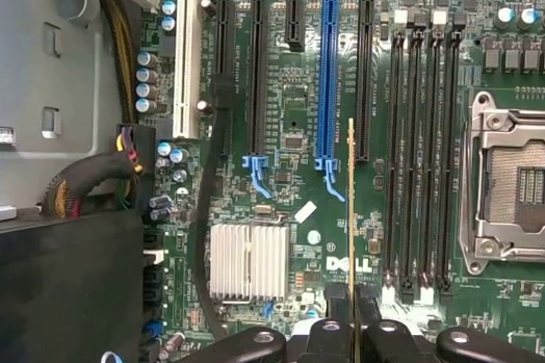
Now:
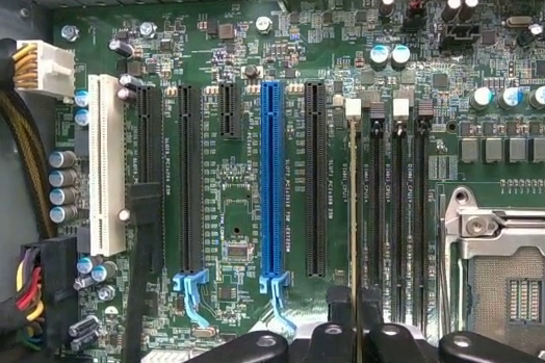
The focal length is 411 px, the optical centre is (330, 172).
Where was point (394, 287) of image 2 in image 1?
[425, 172]
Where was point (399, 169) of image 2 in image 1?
[434, 74]
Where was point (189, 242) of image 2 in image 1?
[256, 129]
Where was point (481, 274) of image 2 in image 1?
[496, 162]
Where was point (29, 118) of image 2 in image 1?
[126, 18]
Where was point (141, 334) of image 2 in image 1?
[208, 211]
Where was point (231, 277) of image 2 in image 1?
[287, 163]
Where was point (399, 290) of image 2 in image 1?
[429, 174]
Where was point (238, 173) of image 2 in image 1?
[297, 75]
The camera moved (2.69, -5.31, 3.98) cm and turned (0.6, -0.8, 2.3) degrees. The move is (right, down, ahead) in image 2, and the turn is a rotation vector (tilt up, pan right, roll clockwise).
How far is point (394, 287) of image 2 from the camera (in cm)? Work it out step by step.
Match in image 1: (425, 172)
Lens distortion: small
Corrected for the turn = (425, 172) rotated by (-0.6, 0.8, -2.3) degrees = (431, 172)
Shift in y = 172 - 287 = -115 px
Pixels from centre = 172 - 172 = 0 px
Depth = (focal length · move down - pixels from centre · move ahead) / shift = (411 · (-5.31) - 0 · 3.98) / (-115) = (-2182.41 - 0) / (-115) = -2182.41 / (-115) = 19.0 cm
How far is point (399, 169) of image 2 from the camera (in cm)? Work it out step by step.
Match in image 1: (434, 74)
Lens distortion: small
Corrected for the turn = (434, 74) rotated by (-0.6, 0.8, -2.3) degrees = (436, 74)
Shift in y = 74 - 169 = -95 px
Pixels from centre = 74 - 172 = -98 px
Depth = (focal length · move down - pixels from centre · move ahead) / shift = (411 · (-5.31) - (-98) · 3.98) / (-95) = (-2182.41 - (-390.04)) / (-95) = -1792.37 / (-95) = 18.9 cm
